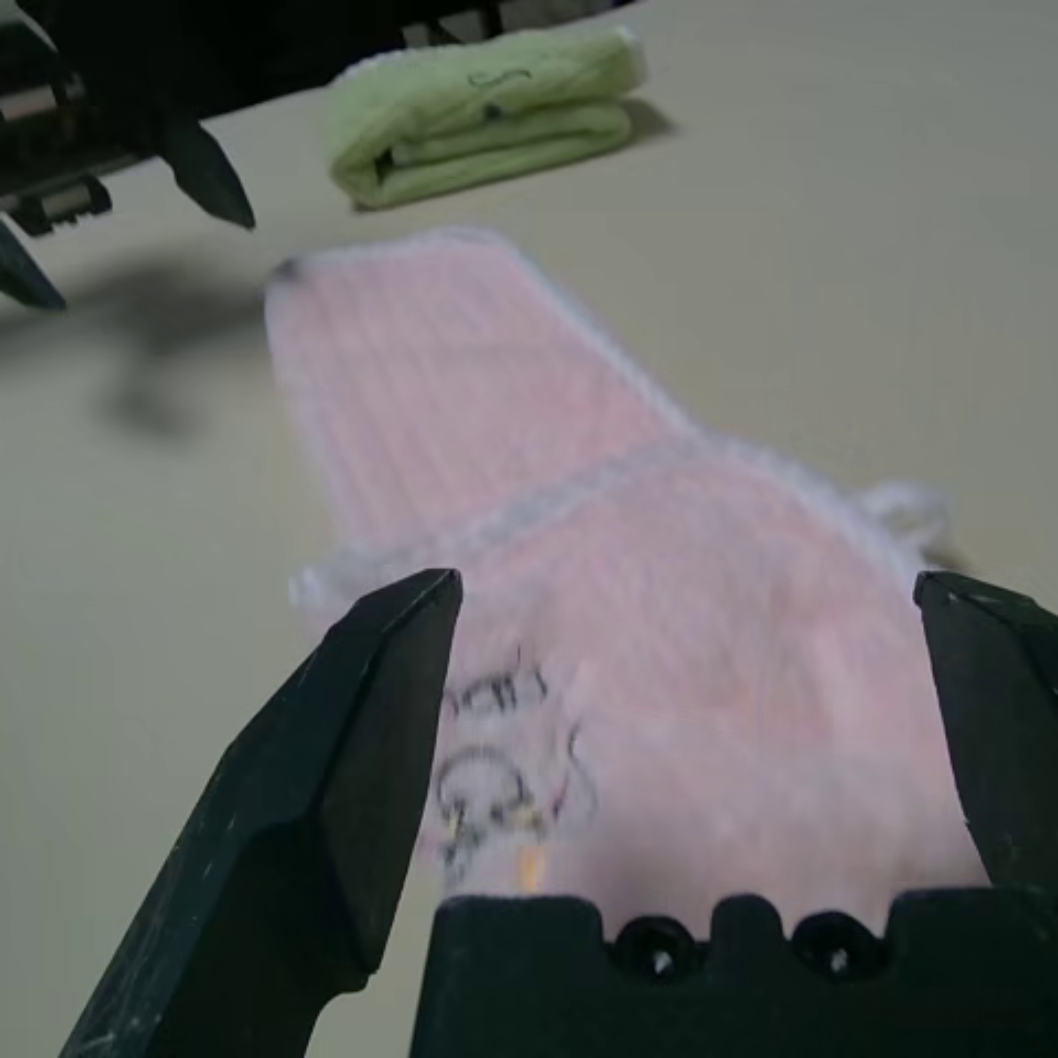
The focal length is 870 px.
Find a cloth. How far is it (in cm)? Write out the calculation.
Pixel: (426, 122)
Edge pixels: (327, 141), (637, 84)
Span in the image = sqrt((637 - 327)^2 + (141 - 84)^2) = 315 px
True span: about 17.5 cm
Distance = focal length * true span / span in the image = 870 * 17.5 / 315 = 48.3 cm
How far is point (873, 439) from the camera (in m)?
0.278
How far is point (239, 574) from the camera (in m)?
0.266
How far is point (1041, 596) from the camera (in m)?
0.225
